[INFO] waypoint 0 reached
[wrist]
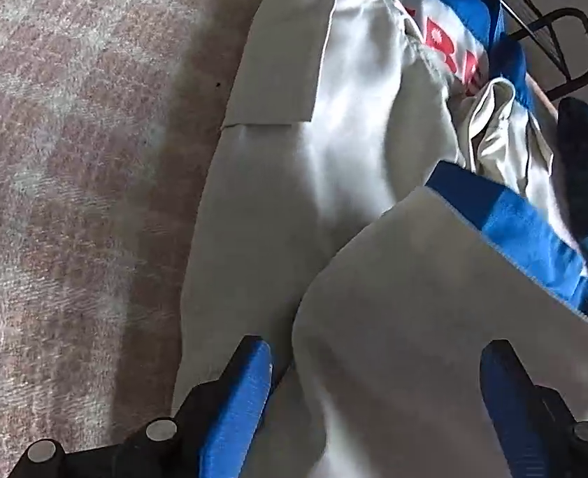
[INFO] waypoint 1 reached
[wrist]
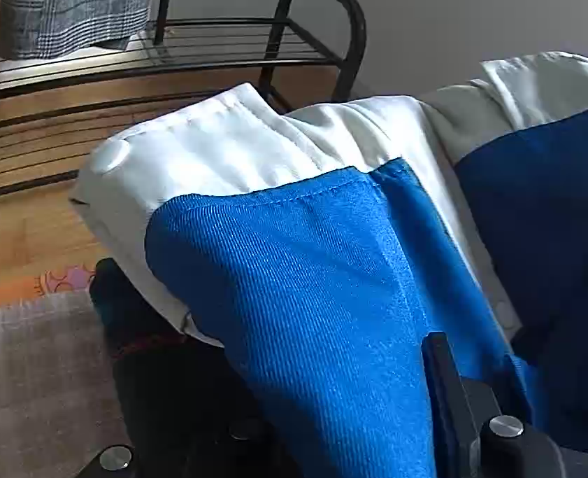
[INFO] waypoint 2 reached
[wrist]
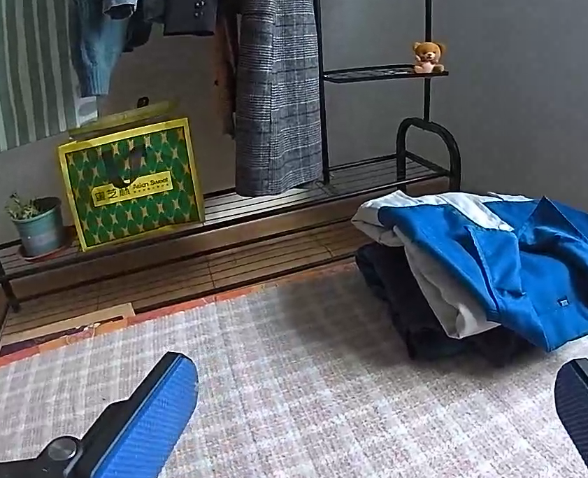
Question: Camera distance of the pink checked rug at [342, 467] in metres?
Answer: 0.347

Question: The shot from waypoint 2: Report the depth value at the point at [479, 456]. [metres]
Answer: 0.332

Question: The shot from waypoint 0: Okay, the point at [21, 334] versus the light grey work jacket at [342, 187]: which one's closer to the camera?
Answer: point at [21, 334]

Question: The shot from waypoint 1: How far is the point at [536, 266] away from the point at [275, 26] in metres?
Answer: 0.974

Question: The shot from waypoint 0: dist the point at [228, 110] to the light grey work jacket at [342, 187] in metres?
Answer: 0.064

